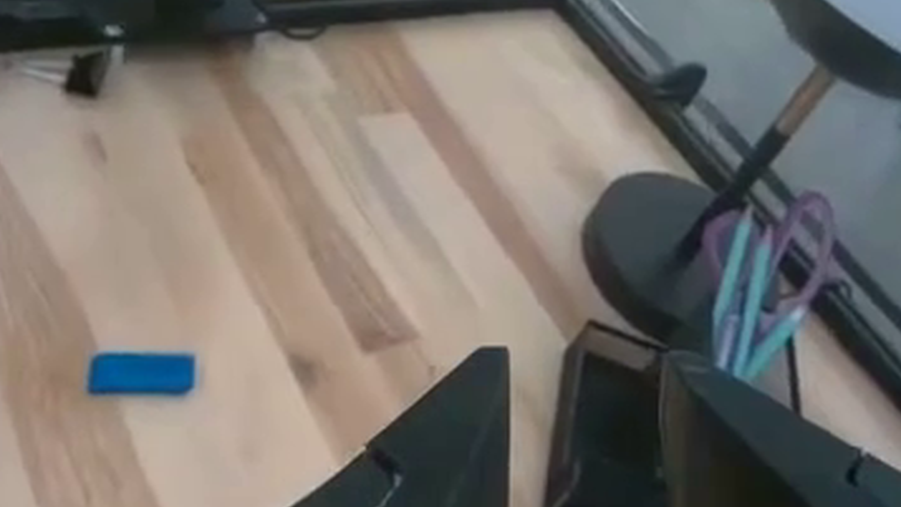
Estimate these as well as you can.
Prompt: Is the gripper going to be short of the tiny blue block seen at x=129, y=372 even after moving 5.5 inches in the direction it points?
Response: Yes.

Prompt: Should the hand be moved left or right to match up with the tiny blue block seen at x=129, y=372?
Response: Left.

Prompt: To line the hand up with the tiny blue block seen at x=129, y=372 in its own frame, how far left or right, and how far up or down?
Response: 8.1 inches left and 6.0 inches down.

